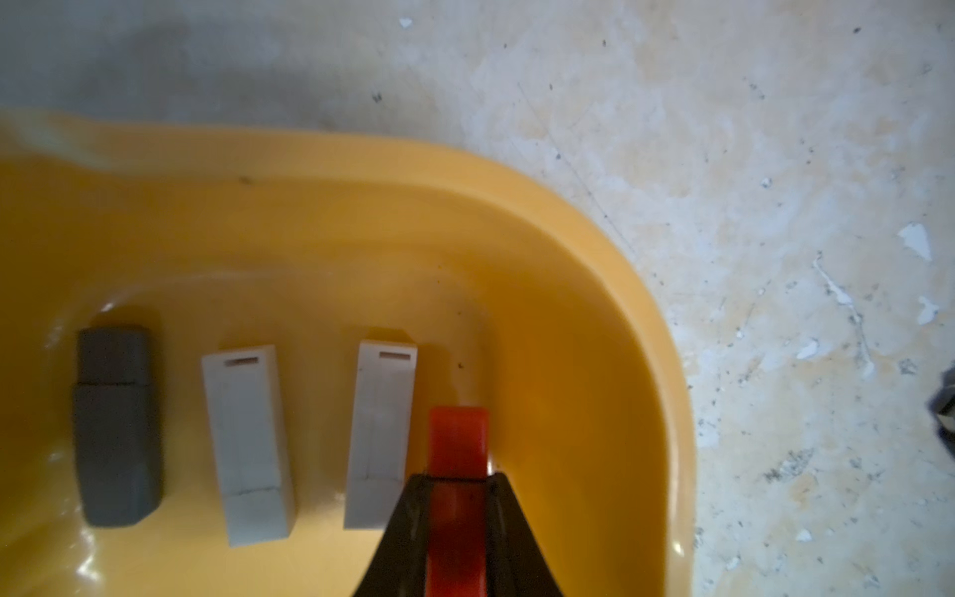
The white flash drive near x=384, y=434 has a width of 1.8 cm.
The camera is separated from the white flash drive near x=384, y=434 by 10.5 cm.
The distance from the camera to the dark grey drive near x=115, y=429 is 9.5 cm.
